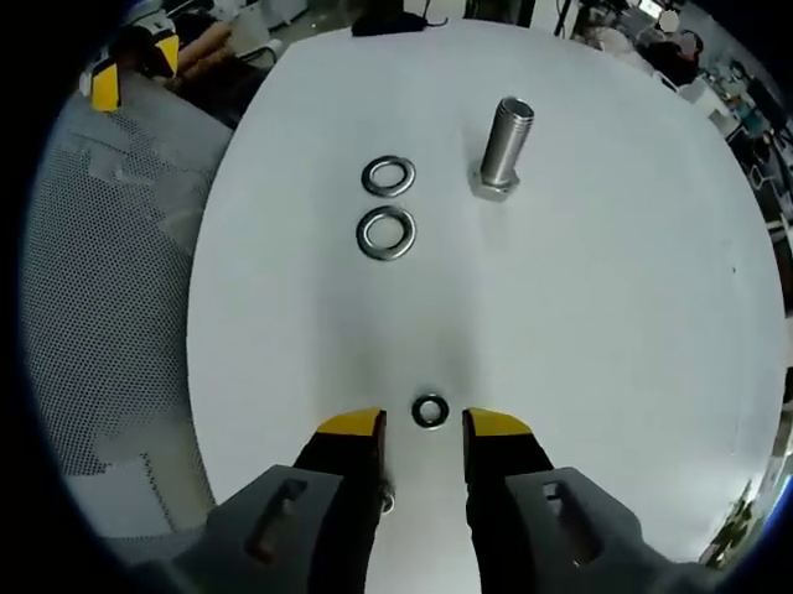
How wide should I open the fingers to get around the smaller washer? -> Around 0.020 meters
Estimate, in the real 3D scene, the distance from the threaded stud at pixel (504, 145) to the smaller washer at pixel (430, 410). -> Around 0.148 meters
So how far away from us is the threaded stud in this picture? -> Around 0.118 meters
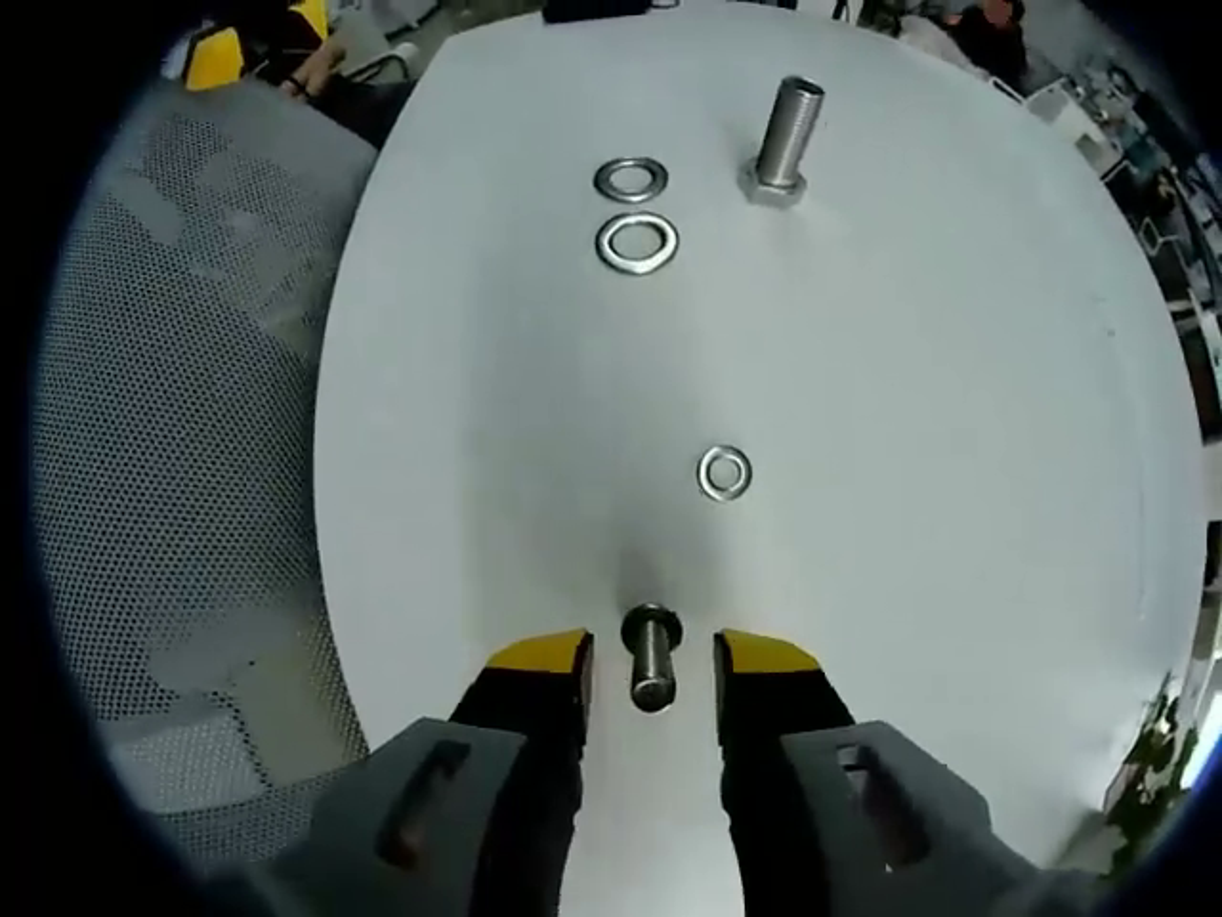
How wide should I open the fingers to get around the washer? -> Around 0.020 meters
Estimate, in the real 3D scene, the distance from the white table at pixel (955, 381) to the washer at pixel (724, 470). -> Around 0.129 meters
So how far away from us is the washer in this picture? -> Around 0.143 meters
